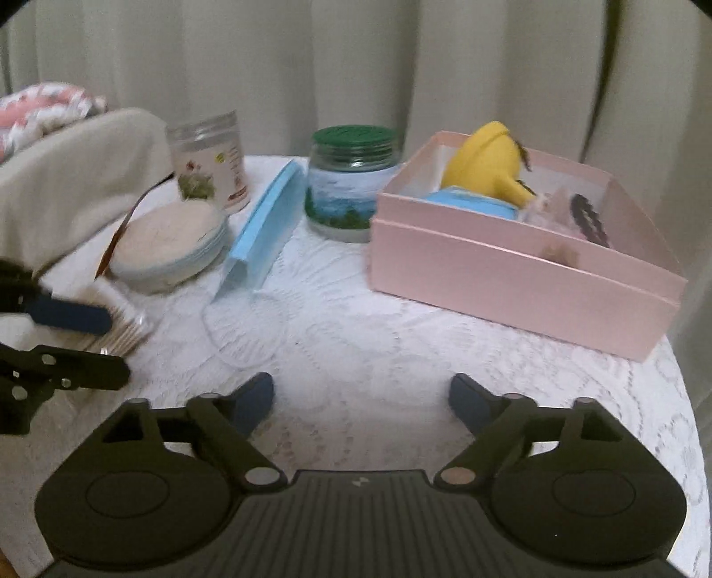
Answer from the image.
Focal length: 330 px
Question: How far do you reckon the pink box at x=525, y=276 is from the yellow soft toy at x=485, y=160? Answer in centimetres. No need to be exact. Digits only.
Answer: 12

Question: How far do you reckon the flower label at x=208, y=160 is from the green-lidded jar at x=351, y=178? Answer in centimetres. No need to be exact. Digits only.
Answer: 14

Question: How far do you reckon the round table at x=400, y=338 is from pixel x=242, y=405? Answer in centimetres. No need to be exact. Digits only.
Answer: 11

Question: How far do you reckon pixel x=577, y=68 is from pixel x=353, y=54? Answer in centimetres. No need to be exact. Digits only.
Answer: 29

Question: How far do you reckon pixel x=178, y=82 is from pixel x=301, y=353? Answer in centimetres. No need to be exact. Digits only.
Answer: 50

Question: How far do you reckon pixel x=506, y=296 is from pixel x=342, y=255? Answer in centimetres. No need to be exact. Digits only.
Answer: 12

Question: How much extra depth does pixel x=577, y=68 have over the green-lidded jar at x=351, y=178? Answer in centimetres. No need to be exact. Digits only.
Answer: 5

Question: Quick one: depth of the flower label at x=208, y=160? Answer in centimetres. No need to be exact. Digits only.
Answer: 26

